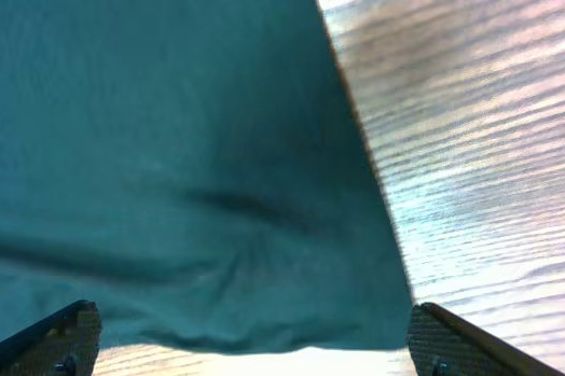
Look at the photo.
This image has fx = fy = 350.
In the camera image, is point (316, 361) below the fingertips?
Yes.

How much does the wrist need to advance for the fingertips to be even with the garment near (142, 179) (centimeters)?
9 centimeters.

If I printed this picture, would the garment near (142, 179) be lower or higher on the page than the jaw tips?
Higher.

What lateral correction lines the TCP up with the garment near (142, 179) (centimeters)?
6 centimeters left.

